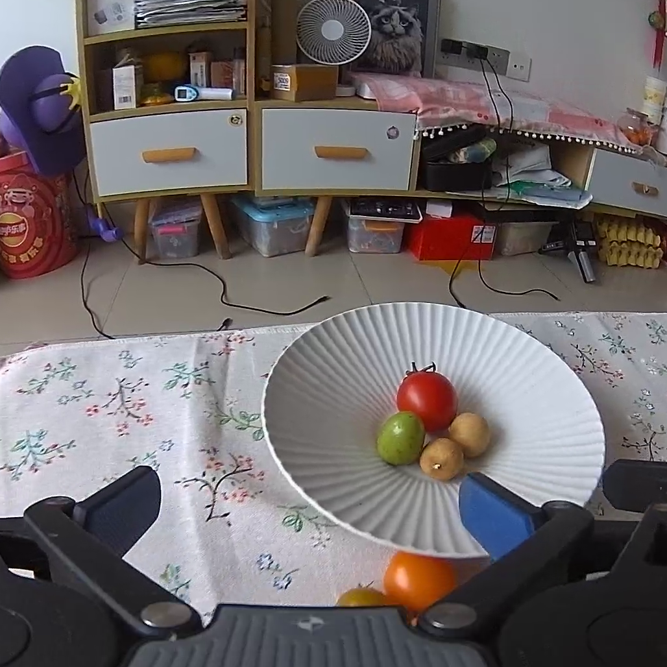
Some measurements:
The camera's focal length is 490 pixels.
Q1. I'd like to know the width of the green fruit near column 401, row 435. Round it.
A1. Around 3 centimeters

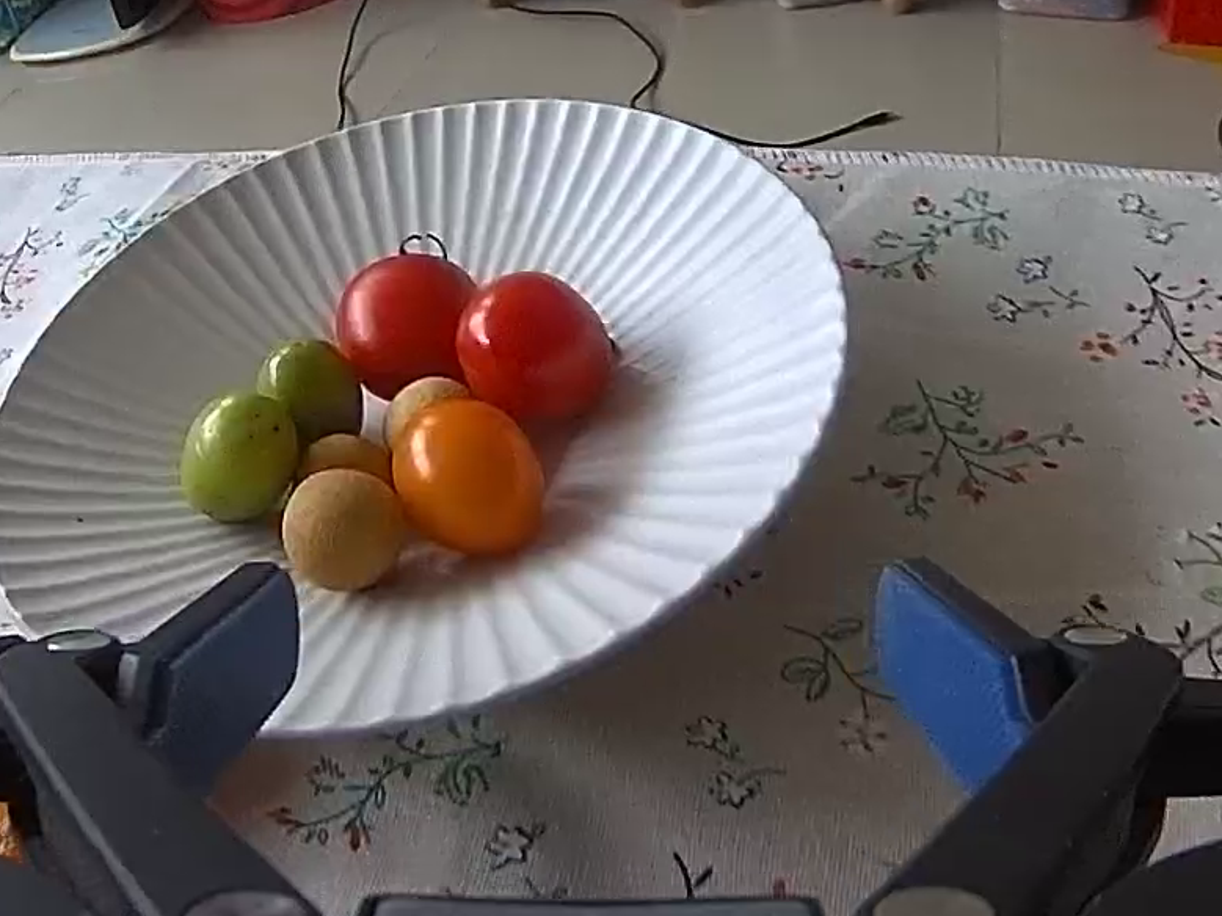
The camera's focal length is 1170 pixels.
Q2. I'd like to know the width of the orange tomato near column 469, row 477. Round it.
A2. Around 3 centimeters

